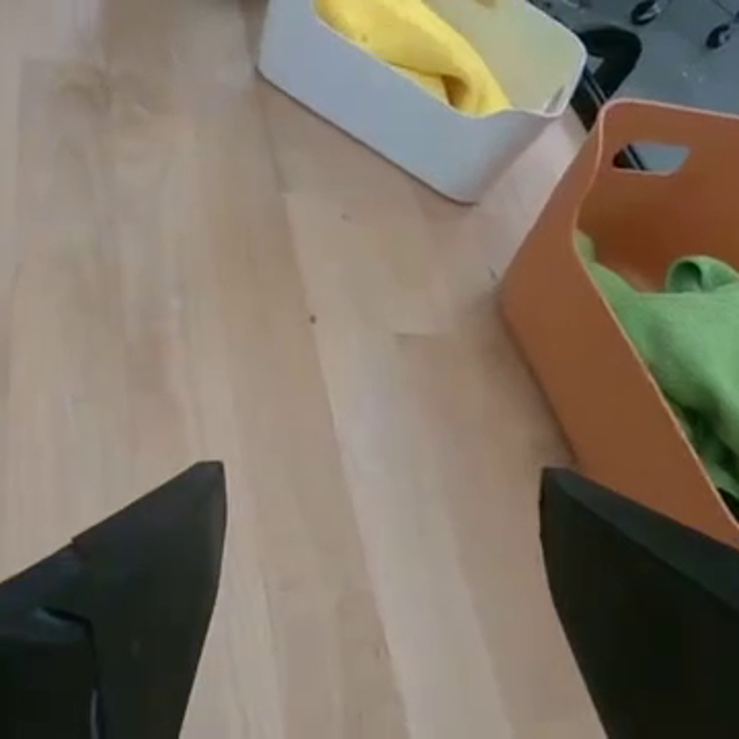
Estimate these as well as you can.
| the yellow towel at (395, 44) lateral side | right |
| the green towel at (723, 339) left or right of hand | right |
| Aim at the yellow towel at (395, 44) image vertical direction | up |
| the yellow towel at (395, 44) depth (from camera) | 393 mm |
